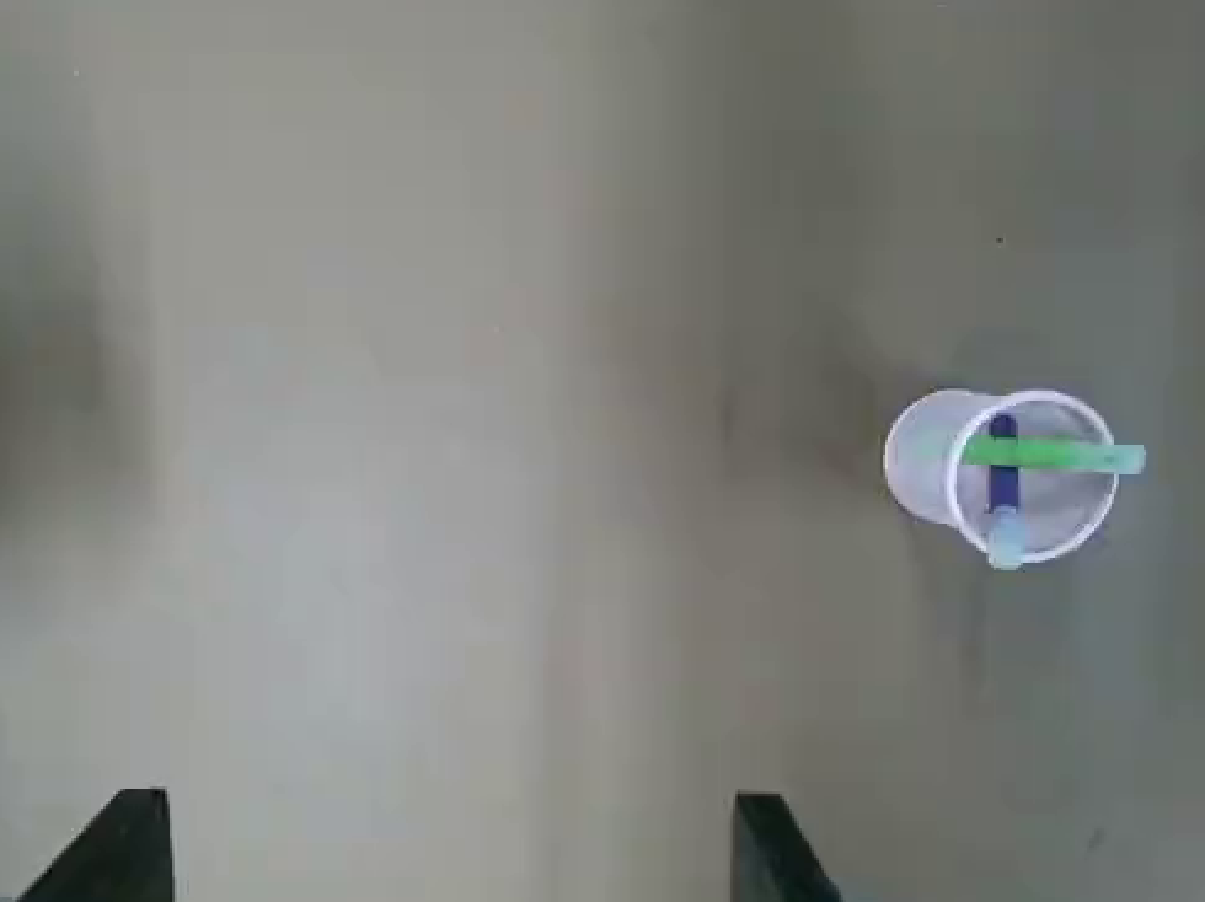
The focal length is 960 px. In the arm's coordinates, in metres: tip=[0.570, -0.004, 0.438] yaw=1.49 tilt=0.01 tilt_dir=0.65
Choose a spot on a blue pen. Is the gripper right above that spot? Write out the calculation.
Blue pen: pixel (1004, 527)
Going straight down, the gripper lands at: (500, 483)
Offset right in the picture ≈ 0.270 m
Offset up in the picture ≈ -0.013 m
Picture right, in the arm's axes = (cos(yaw), sin(yaw)) = (cos(1.49), sin(1.49)) = (0.081, 0.997)
Picture up, in the arm's axes = (-sin(yaw), cos(yaw)) = (-0.997, 0.081)
Move = offset right × picture right + offset up × picture up = 0.270 × (0.081, 0.997) + (-0.013) × (-0.997, 0.081) = (0.035, 0.268) m
New position = tip + move = (0.570, -0.004) + (0.035, 0.268) = (0.605, 0.264) m
Length of the move = √(0.035² + 0.268²) = 0.270 m
Lined up (within 0.02 m)? 0.270 ≥ 0.02, so no
